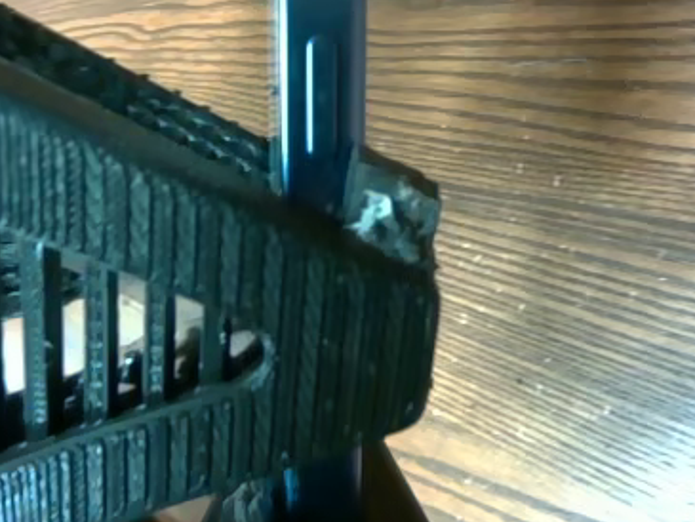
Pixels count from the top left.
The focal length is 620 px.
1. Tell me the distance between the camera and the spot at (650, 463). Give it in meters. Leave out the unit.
0.181
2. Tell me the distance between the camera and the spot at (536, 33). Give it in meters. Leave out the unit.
0.180
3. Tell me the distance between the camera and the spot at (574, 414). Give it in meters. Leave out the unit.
0.196
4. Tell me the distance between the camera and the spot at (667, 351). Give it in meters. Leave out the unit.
0.171
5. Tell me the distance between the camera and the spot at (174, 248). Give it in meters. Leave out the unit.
0.048
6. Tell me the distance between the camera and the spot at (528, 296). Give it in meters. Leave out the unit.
0.200
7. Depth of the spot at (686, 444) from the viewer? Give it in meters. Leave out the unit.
0.173
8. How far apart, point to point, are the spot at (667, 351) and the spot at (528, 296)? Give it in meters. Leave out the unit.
0.043
